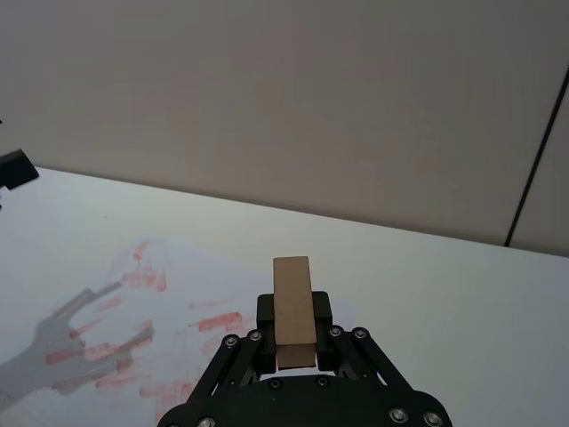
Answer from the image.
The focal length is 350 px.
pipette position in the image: No pipette visible.
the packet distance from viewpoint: No packet in view.
